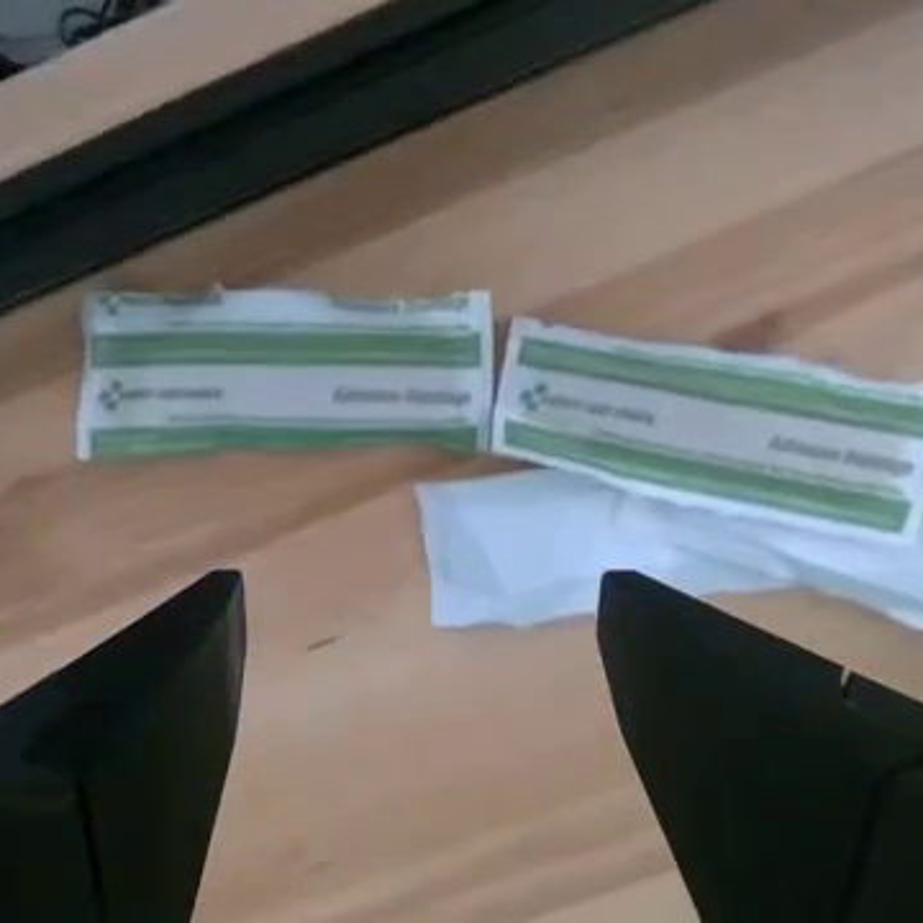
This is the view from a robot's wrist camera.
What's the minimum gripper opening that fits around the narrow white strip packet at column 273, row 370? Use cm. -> Close to 3.3 cm.
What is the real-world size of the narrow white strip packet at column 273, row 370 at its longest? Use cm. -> Maybe 8.2 cm.
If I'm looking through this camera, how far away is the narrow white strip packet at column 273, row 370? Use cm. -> The narrow white strip packet at column 273, row 370 sits about 17.0 cm away.
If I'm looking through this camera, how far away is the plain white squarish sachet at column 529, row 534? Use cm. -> Roughly 17.6 cm.
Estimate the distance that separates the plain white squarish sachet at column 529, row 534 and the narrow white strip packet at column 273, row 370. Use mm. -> My estimate is 64 mm.
